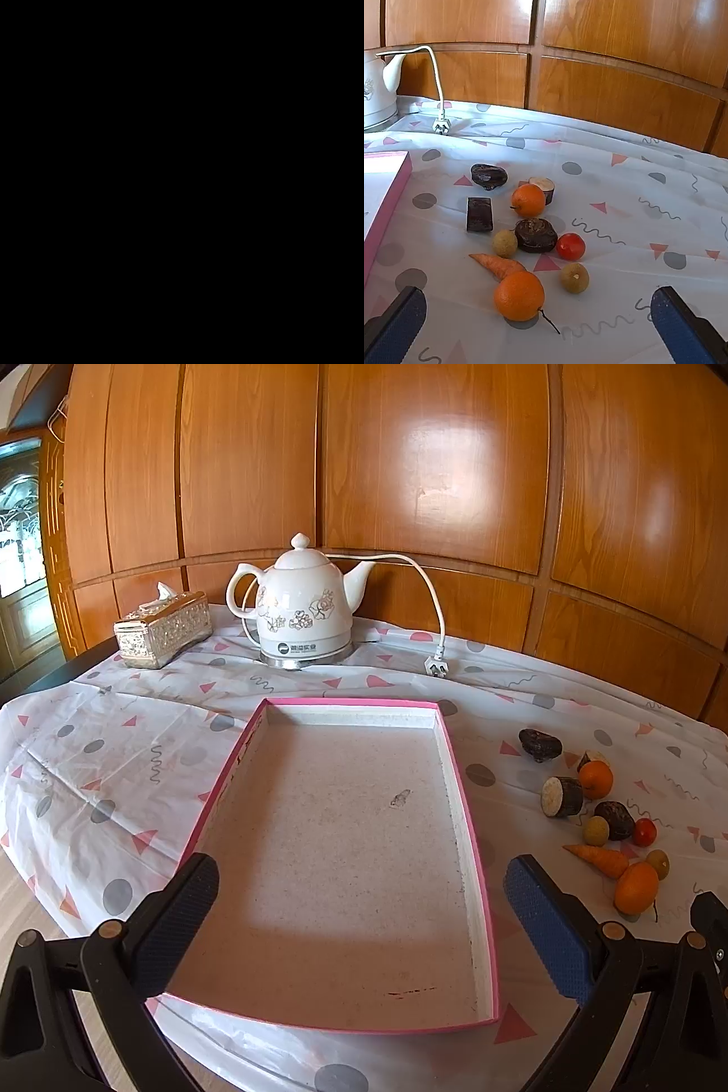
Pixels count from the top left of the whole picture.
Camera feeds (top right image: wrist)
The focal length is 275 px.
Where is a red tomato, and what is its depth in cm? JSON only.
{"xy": [570, 245], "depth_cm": 26.7}
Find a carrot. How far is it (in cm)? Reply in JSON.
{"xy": [498, 265], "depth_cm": 24.2}
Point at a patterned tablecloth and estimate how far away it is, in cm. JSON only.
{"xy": [707, 289], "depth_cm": 25.2}
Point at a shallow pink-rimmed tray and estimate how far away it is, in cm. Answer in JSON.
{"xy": [392, 199], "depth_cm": 29.3}
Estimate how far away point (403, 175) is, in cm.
32.8
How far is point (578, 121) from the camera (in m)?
0.51
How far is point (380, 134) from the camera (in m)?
0.43
